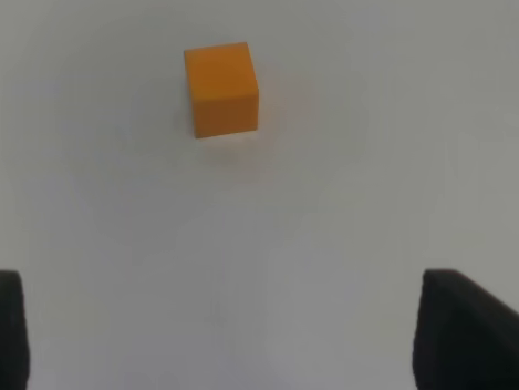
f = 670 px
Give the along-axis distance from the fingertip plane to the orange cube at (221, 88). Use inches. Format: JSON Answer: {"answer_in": 9.9}
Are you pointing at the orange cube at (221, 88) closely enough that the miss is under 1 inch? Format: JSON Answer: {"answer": false}
